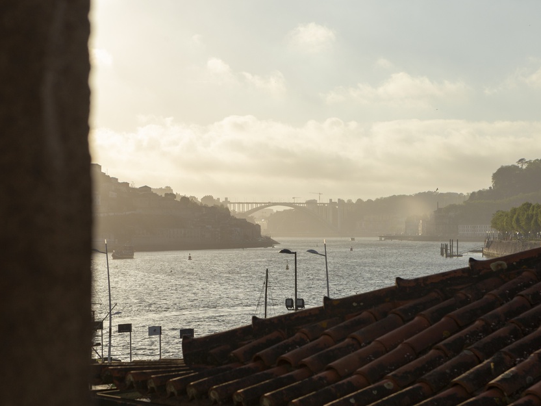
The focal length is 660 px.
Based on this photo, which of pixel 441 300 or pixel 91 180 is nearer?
pixel 91 180

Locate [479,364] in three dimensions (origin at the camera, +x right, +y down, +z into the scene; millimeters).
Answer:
(1453, 1124, 4572)

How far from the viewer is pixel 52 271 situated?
0.70 metres

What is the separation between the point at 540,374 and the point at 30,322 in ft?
13.9

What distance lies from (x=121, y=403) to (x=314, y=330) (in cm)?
188

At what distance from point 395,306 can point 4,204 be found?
600cm

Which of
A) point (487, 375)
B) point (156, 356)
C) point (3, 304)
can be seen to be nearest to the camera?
point (3, 304)

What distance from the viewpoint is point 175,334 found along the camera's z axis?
41679 mm

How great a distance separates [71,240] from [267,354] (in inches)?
201

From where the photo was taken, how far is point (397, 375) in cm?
470

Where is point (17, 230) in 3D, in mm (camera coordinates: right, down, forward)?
(-256, 28, 666)

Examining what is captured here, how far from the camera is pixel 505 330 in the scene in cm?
503

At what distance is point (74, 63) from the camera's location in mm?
741

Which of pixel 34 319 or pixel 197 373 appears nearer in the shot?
pixel 34 319

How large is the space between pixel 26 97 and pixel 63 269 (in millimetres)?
186

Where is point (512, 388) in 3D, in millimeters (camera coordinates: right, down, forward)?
(1512, 1156, 4108)

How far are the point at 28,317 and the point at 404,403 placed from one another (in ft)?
13.1

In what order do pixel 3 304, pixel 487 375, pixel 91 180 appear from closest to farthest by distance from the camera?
pixel 3 304, pixel 91 180, pixel 487 375

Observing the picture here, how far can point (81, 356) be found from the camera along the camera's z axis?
72cm

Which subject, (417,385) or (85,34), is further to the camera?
(417,385)

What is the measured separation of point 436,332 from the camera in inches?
211

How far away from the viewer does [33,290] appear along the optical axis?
0.67 m

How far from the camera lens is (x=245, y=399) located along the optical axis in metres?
4.71
